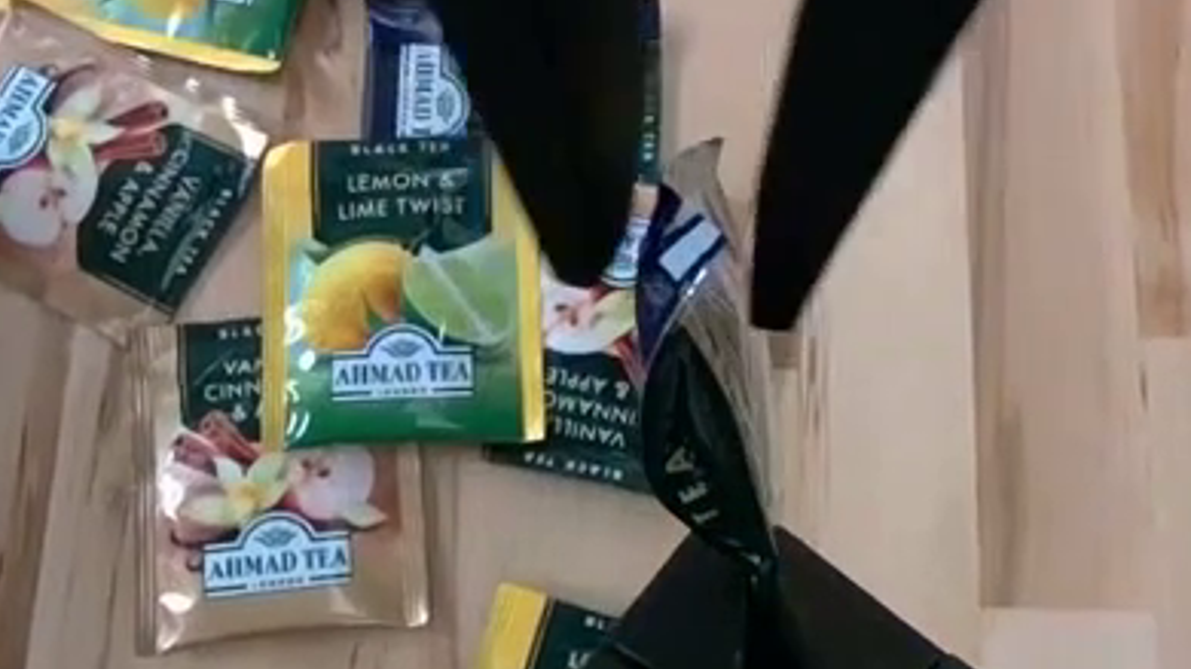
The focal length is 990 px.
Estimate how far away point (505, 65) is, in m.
0.071
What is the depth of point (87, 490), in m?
0.229
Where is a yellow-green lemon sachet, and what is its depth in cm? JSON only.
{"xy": [401, 258], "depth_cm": 23.5}
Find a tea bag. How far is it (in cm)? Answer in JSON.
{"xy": [285, 533], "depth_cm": 22.5}
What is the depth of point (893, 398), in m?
0.243
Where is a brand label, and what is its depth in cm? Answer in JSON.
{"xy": [1, 142], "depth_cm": 23.9}
